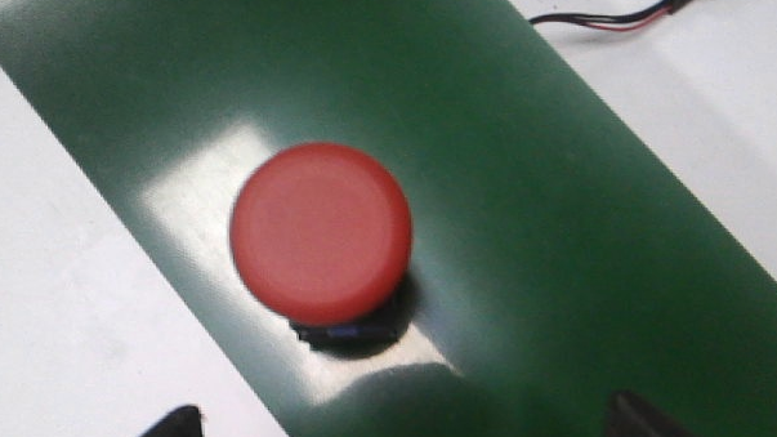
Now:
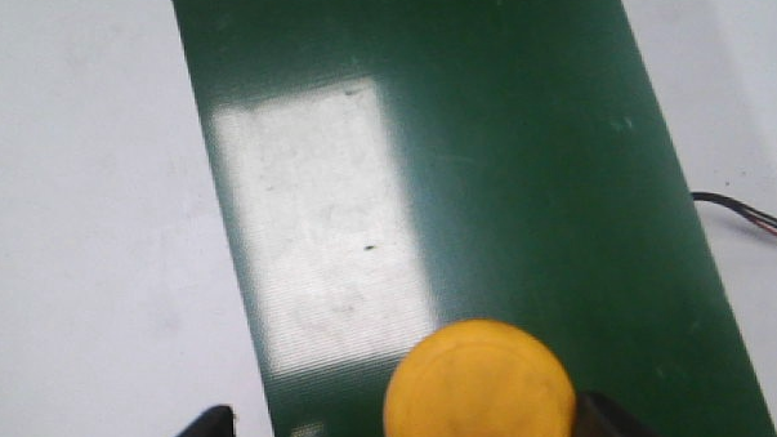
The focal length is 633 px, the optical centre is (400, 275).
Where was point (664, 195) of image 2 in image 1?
[490, 14]
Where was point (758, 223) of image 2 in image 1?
[592, 25]
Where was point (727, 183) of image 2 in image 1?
[555, 6]
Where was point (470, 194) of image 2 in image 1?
[324, 85]
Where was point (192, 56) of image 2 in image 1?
[15, 74]
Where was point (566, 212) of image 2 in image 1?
[413, 64]
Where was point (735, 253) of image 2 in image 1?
[588, 62]
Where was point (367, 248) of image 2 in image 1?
hidden
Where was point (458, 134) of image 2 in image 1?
[289, 39]
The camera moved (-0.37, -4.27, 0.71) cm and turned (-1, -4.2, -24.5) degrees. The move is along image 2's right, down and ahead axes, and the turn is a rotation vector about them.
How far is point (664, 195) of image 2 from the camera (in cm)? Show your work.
In image 1: (490, 14)
Lens distortion: small
Without the rotation = (490, 14) rotated by (1, 4.2, 24.5) degrees = (643, 69)
Parallax in y = 69 − 195 = -126 px
Pixels from centre = 69 − 275 = -206 px
Depth = (focal length × move down − pixels from centre × move ahead) ÷ parallax = (633 × (-4.27) − (-206) × 0.71) ÷ (-126) = (-2702.91 − (-146.26)) ÷ (-126) = -2556.65 ÷ (-126) = 20.3 cm
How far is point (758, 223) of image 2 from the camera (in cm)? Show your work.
In image 1: (592, 25)
Lens distortion: small
Without the rotation = (592, 25) rotated by (1, 4.2, 24.5) degrees = (737, 121)
Parallax in y = 121 − 223 = -102 px
Pixels from centre = 121 − 275 = -154 px
Depth = (focal length × move down − pixels from centre × move ahead) ÷ parallax = (633 × (-4.27) − (-154) × 0.71) ÷ (-102) = (-2702.91 − (-109.34)) ÷ (-102) = -2593.57 ÷ (-102) = 25.4 cm
